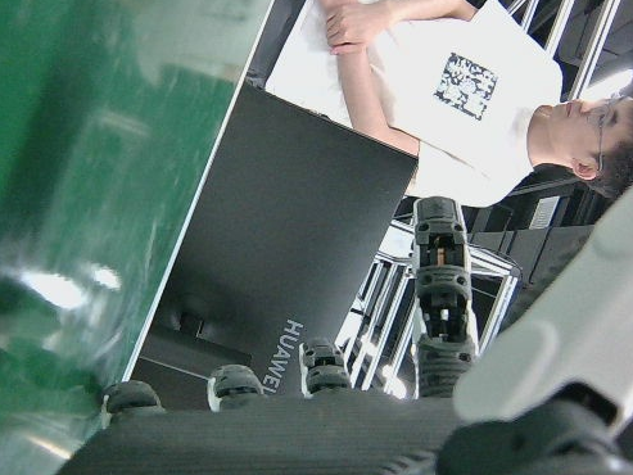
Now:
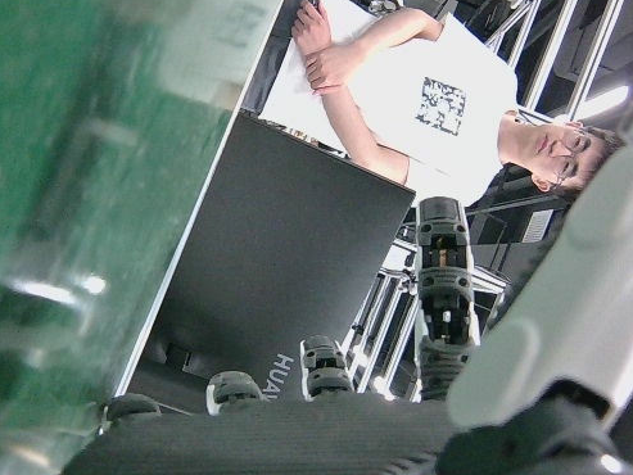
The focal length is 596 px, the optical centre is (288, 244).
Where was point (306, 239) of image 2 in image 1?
[312, 207]
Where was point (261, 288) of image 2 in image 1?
[269, 256]
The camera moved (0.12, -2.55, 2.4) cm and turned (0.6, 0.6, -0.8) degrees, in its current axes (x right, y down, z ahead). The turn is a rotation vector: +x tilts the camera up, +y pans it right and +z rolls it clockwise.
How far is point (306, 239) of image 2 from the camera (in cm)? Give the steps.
In image 1: (312, 207)
Lens distortion: small
With the camera's turn undone = (312, 207) rotated by (-0.6, -0.6, 0.8) degrees = (306, 214)
Parallax in y = 214 - 239 = -25 px
Pixels from centre = 214 - 244 = -30 px
Depth = (focal length * move down - pixels from centre * move ahead) / parallax = (596 * (-2.55) - (-30) * 2.4) / (-25) = (-1519.8 - (-72)) / (-25) = -1447.8 / (-25) = 57.9 cm
